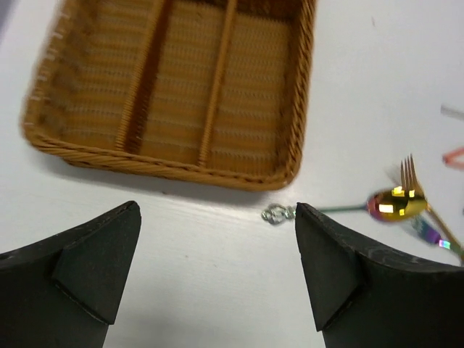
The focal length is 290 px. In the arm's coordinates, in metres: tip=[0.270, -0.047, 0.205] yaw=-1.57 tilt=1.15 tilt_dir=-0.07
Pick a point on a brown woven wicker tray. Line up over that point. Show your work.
Brown woven wicker tray: at (184, 90)
Spot straight below the gripper: (199, 232)
Offset right in the image ≈ -0.025 m
Offset up in the image ≈ 0.180 m
Image right, in the arm's axes = (cos(yaw), sin(yaw)) = (cos(-1.57), sin(-1.57)) = (0.001, -1.000)
Image up, in the arm's axes = (-sin(yaw), cos(yaw)) = (1.000, 0.001)
Move = offset right * image right + offset up * image up = -0.025 * (0.001, -1.000) + 0.180 * (1.000, 0.001) = (0.180, 0.025) m
Goal = tip + move = (0.270, -0.047) + (0.180, 0.025) = (0.450, -0.022) m
Length of the move = sqrt(0.180^2 + 0.025^2) = 0.182 m
Lined up to begin with (within 0.02 m)? 0.182 >= 0.02, so no
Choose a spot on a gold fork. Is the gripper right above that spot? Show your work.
Gold fork: at (409, 181)
Spot straight below the gripper: (199, 232)
Offset right in the image ≈ 0.278 m
Offset up in the image ≈ 0.069 m
Image right, in the arm's axes = (cos(yaw), sin(yaw)) = (cos(-1.57), sin(-1.57)) = (0.001, -1.000)
Image up, in the arm's axes = (-sin(yaw), cos(yaw)) = (1.000, 0.001)
Move = offset right * image right + offset up * image up = 0.278 * (0.001, -1.000) + 0.069 * (1.000, 0.001) = (0.069, -0.278) m
Goal = tip + move = (0.270, -0.047) + (0.069, -0.278) = (0.339, -0.325) m
Length of the move = sqrt(0.069^2 + (-0.278)^2) = 0.286 m
Lined up (within 0.02 m)? 0.286 >= 0.02, so no
